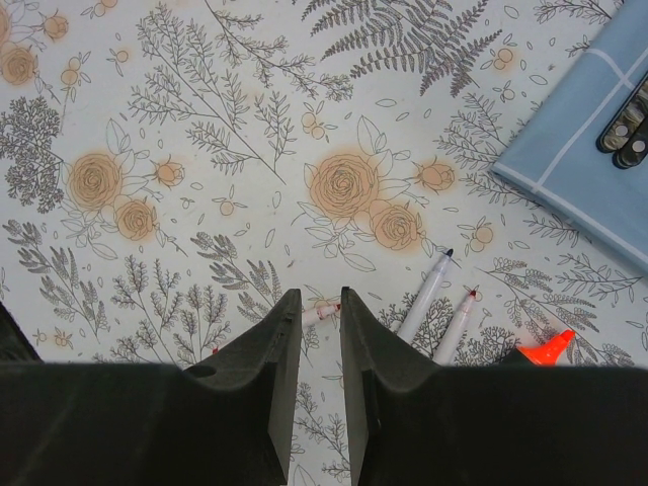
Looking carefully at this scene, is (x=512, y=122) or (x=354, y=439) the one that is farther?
(x=512, y=122)

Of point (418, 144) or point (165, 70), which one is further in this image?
point (165, 70)

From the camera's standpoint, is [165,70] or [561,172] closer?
[561,172]

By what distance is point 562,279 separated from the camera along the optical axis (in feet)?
0.746

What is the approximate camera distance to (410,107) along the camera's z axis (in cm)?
24.3

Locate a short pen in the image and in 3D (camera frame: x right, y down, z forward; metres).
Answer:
[322, 312], at (-0.001, 0.039, 0.238)

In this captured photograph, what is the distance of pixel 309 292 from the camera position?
9.73 inches

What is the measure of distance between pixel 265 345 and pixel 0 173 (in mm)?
298

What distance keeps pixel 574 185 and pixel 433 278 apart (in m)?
0.092

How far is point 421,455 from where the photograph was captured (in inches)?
1.86

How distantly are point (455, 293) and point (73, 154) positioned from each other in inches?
10.66

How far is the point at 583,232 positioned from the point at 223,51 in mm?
250

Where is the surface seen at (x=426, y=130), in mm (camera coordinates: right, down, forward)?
(62, -71, 241)

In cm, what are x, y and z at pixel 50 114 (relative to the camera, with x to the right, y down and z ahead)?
(-19.3, -9.4, 27.7)

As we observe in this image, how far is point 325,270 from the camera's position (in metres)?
0.246

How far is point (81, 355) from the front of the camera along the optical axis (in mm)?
267

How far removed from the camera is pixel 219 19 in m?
0.263

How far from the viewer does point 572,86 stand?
0.737 ft
